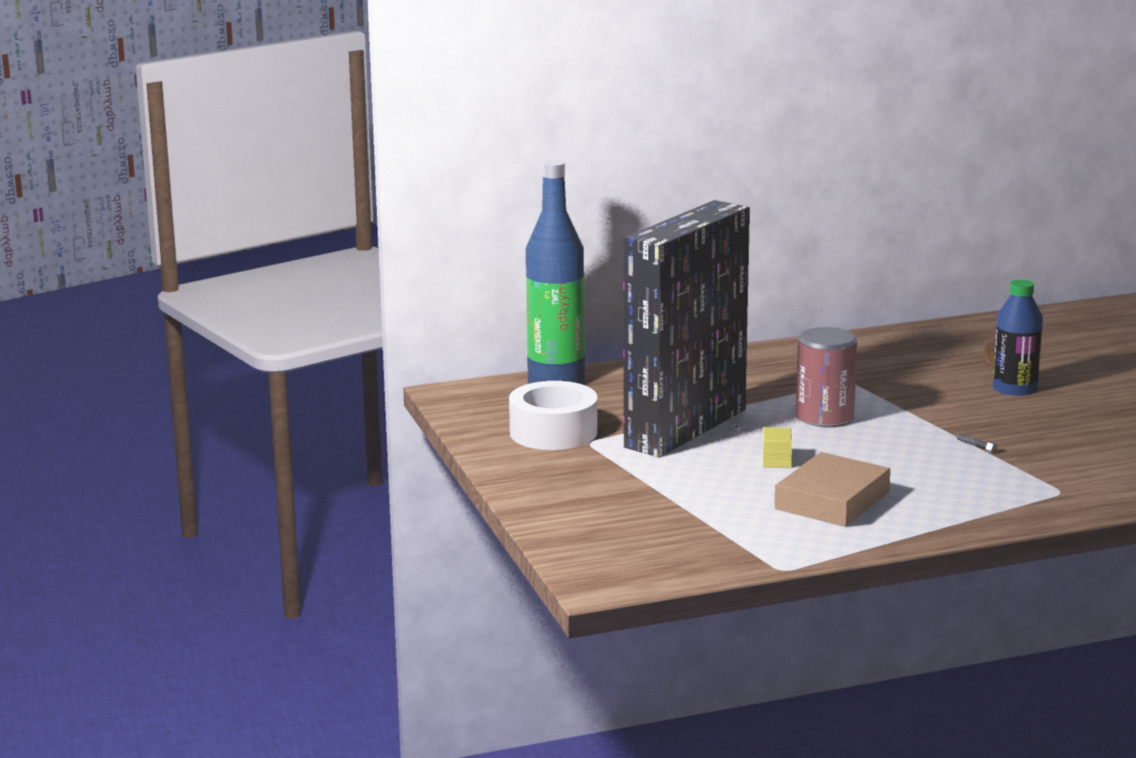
What's the z-distance of the block at (777, 447) from the camera, in m? Answer in JSON.
Answer:
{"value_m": 2.60}
How far back from the lens is the box at (684, 326), in m? Answer in JSON.
Answer:
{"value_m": 2.62}
Tell which is farther away: pixel (836, 322) or the bolt at (979, 443). Answer in JSON.
Answer:
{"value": "pixel (836, 322)"}
How far does pixel (577, 342) lie from the point of view of this shot, in m? Answer in JSON.
Answer:
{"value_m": 2.83}
What's nearer the camera in this picture, pixel (971, 329) or pixel (622, 526)? Answer in JSON.
Answer:
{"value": "pixel (622, 526)"}
Given 1 meter, is pixel (981, 536) nearer the camera than that? Answer in JSON.
Answer:
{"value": false}
